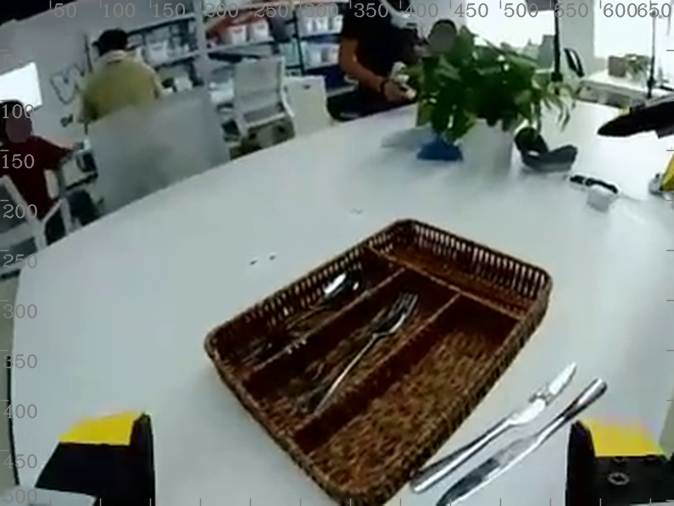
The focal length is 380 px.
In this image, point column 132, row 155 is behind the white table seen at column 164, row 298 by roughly 0.48 metres.
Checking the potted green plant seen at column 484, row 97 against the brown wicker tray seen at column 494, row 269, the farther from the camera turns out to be the potted green plant.
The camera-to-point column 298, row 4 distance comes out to 4.43 metres.
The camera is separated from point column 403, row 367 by 0.38 metres.
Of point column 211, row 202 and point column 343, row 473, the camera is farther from point column 211, row 202.
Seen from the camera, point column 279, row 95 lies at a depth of 2.62 metres.
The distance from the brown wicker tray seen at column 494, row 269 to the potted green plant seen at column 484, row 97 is 0.42 metres.
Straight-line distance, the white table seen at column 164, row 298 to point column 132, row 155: 0.72 metres.
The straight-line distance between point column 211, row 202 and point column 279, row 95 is 2.05 metres.
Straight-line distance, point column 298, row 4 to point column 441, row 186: 5.00 metres.
